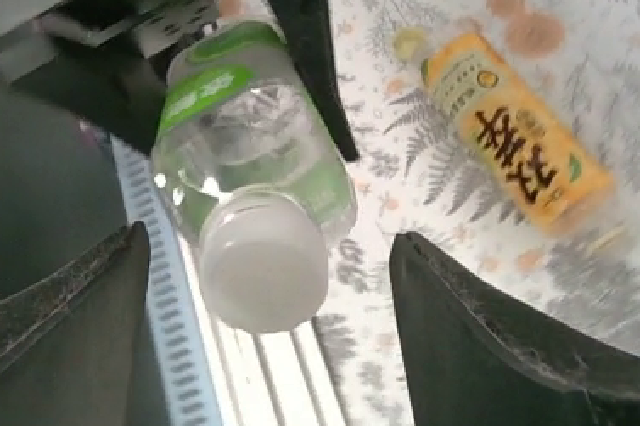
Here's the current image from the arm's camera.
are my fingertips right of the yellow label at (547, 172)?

No.

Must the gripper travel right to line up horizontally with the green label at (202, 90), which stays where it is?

No.

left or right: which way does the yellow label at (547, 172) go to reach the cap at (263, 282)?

left

